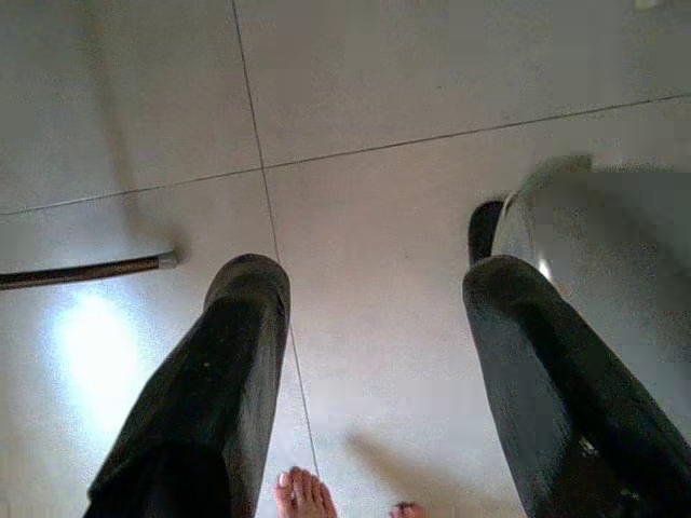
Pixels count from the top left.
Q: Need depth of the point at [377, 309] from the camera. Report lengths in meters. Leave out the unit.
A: 0.609
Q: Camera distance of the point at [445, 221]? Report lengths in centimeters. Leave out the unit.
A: 57.6
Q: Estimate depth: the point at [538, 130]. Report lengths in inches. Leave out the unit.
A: 21.3
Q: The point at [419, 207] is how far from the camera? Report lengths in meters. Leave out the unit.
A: 0.577
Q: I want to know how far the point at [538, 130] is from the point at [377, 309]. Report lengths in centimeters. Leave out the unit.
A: 30.7
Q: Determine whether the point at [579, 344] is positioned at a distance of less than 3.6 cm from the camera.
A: No
